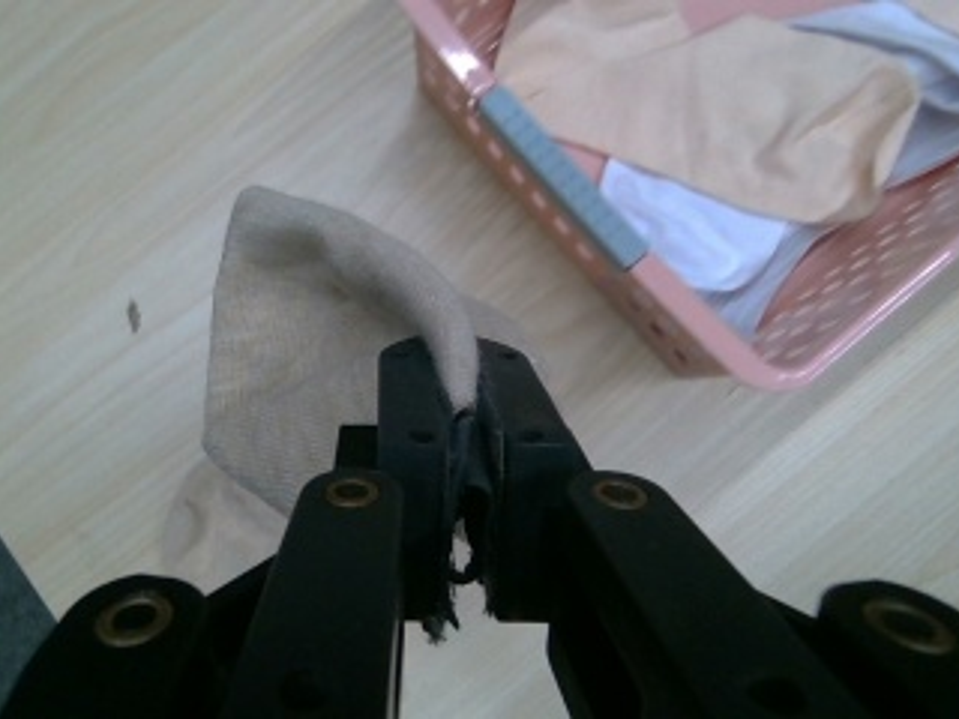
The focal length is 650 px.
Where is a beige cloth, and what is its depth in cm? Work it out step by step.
Location: (759, 112)
Endpoints: (507, 39), (895, 155)
Apparent size = sqrt((895 - 507)^2 + (155 - 39)^2) = 405 px
Actual size ≈ 17.3 cm
Distance = focal length * actual size / apparent size = 650 * 17.3 / 405 = 27.8 cm
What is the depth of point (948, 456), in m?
0.287
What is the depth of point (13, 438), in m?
0.307
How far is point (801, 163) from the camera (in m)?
0.279
